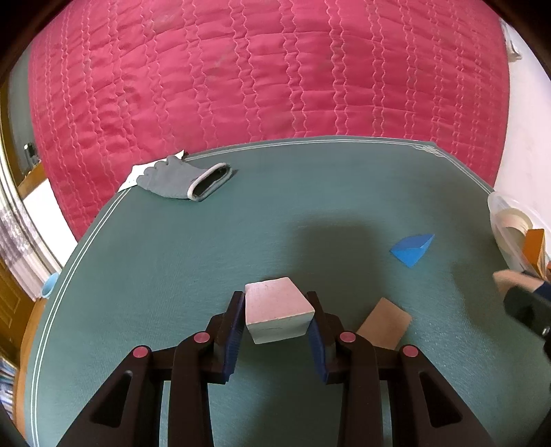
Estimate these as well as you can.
1. Quick one: depth of the tan wooden block at <384, 323>? Reply in plain English.
The tan wooden block at <384, 323> sits about 11.7 cm away.
2. Is it the blue wedge block at <411, 248> or the pale pinkish-white block at <275, 309> that's farther from the camera? Reply in plain English.
The blue wedge block, it's more distant.
3. Tell me the distance from the viewpoint to the point at <232, 321>. Reply in plain English.
The depth is 8.8 cm.
4. In terms of distance to the camera, which is greater: the point at <425, 275> or the grey glove at <182, 178>? Reply in plain English.
It would be the grey glove at <182, 178>.
5. How far away from the viewer does the pink quilted bed at <275, 68> sit? Reply in plain English.
It's 33.0 cm away.
